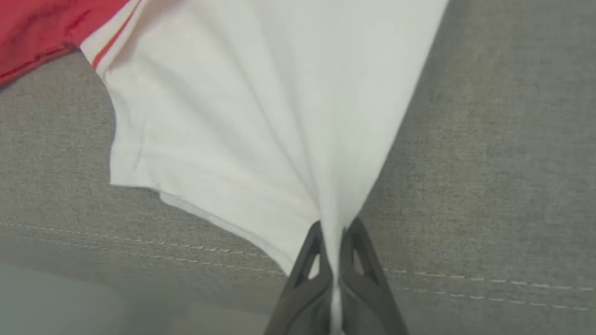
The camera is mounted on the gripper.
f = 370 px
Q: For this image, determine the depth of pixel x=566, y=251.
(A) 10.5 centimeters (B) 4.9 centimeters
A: A
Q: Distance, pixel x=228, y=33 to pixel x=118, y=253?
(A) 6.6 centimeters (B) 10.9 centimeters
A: B
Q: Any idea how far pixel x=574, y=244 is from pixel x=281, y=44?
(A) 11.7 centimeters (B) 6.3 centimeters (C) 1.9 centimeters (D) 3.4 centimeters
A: A
